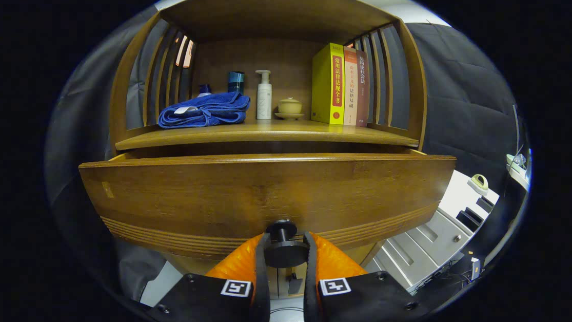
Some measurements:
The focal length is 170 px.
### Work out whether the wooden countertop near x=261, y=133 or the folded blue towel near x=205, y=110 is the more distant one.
folded blue towel

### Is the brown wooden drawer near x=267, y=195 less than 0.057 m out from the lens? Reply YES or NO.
NO

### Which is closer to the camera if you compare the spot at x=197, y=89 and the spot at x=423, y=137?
spot at x=423, y=137

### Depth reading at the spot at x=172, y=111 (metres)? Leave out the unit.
0.268

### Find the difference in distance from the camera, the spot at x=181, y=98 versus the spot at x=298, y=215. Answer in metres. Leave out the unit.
0.277

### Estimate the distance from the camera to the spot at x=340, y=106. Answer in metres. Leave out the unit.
0.395

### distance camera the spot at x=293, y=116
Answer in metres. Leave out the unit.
0.475

